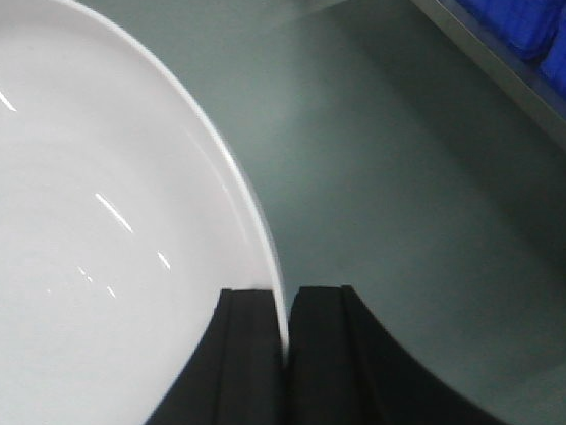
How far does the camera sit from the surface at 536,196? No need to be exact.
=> 128 centimeters
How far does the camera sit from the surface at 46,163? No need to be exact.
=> 17 centimeters
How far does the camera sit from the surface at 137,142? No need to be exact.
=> 16 centimeters
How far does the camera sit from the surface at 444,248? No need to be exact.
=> 123 centimeters
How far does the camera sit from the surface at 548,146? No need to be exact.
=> 136 centimeters
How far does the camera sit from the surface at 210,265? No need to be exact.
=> 16 centimeters
